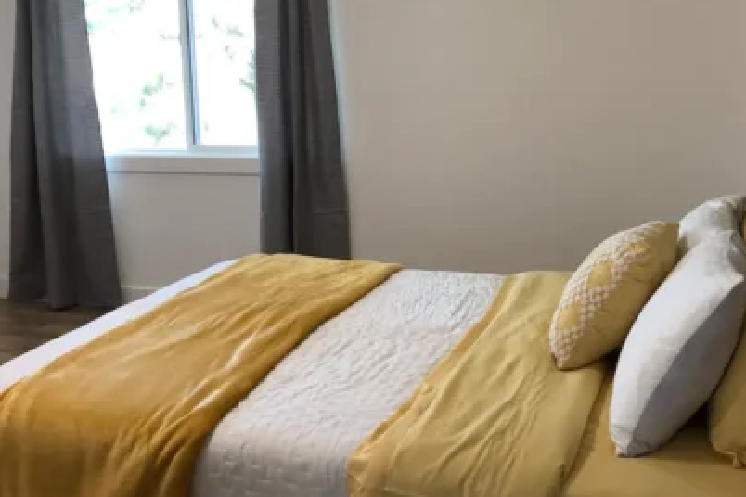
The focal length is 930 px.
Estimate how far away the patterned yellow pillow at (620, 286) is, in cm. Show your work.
Endpoints: (659, 220), (559, 369)
Real size ≈ 42.1 cm
Size in pixels = √((659 − 559)² + (369 − 220)²) = 179 px
Distance = focal length × real size ÷ size in pixels = 930 × 42.1 ÷ 179 = 218.7 cm
